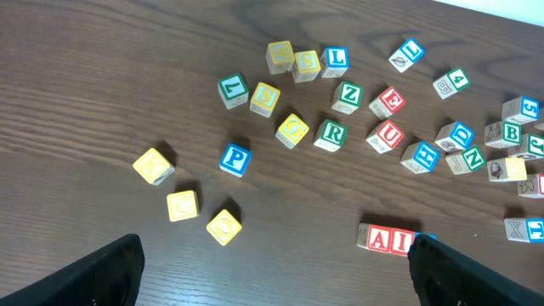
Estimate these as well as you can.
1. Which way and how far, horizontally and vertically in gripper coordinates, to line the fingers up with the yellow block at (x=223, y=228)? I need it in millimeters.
Move the gripper 56 mm left and 141 mm down.
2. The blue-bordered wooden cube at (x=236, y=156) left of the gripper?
Yes
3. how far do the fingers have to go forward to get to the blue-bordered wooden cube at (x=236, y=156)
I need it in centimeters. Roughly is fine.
Close to 22 cm.
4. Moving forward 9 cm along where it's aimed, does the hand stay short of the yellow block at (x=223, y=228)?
Yes
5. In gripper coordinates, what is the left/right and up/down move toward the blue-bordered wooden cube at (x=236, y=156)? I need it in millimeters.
It's 44 mm left and 76 mm down.
